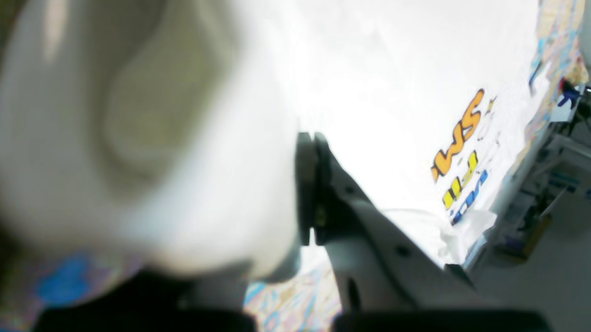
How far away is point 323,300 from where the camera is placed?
0.201 meters

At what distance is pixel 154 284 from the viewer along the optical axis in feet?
0.176

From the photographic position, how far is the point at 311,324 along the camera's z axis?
200mm

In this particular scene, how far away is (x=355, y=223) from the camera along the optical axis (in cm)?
7.4

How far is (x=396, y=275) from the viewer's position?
0.057m
